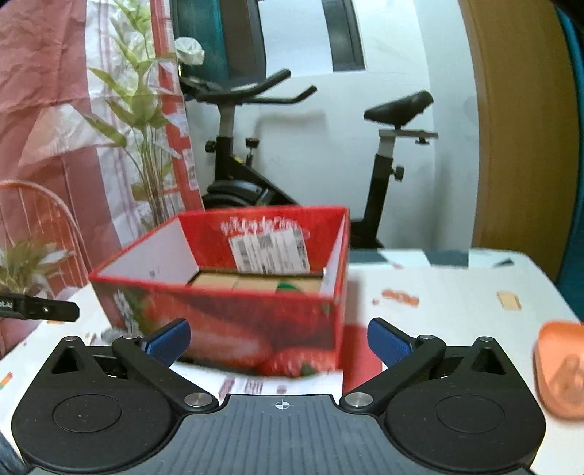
Query: Tell me which of the spot at pixel (263, 141) and the spot at pixel (332, 316) sits nearer to the lens.
a: the spot at pixel (263, 141) b: the spot at pixel (332, 316)
Result: b
Query: depth from camera for the spot at pixel (479, 342)
a: 4.5 centimetres b: 2.7 centimetres c: 7.3 centimetres d: 1.7 centimetres
Result: c
Query: Depth reading at the spot at pixel (403, 69)?
a: 85.1 centimetres b: 156.6 centimetres
Result: a
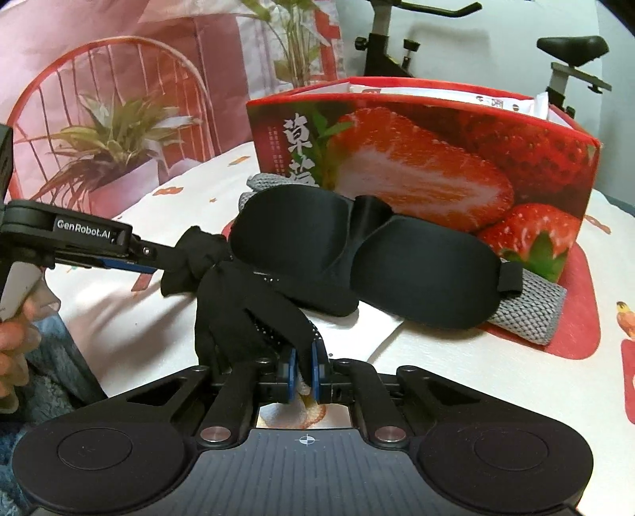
Query: Tell me which of the spot at pixel (262, 246) and the spot at pixel (545, 299) sits nearer to the lens.
a: the spot at pixel (262, 246) b: the spot at pixel (545, 299)
Result: b
Query: depth from camera for the spot at pixel (126, 334)
a: 14.3 centimetres b: 21.9 centimetres
Result: b
Query: Depth reading at the spot at pixel (349, 51)?
a: 175.4 centimetres b: 82.2 centimetres
Result: b
